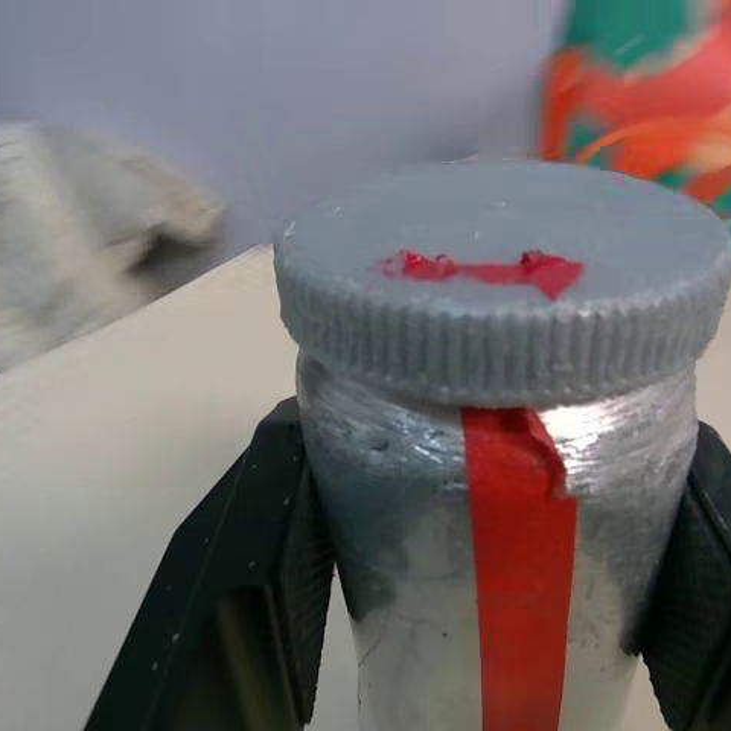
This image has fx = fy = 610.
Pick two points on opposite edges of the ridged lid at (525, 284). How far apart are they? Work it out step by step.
True span ≈ 4.5 cm
Edge pixels: (277, 284), (728, 284)
Apparent span = 728 − 277 = 451 px
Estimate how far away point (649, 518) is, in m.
0.06
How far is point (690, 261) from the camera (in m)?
0.06
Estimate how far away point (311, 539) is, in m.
0.07
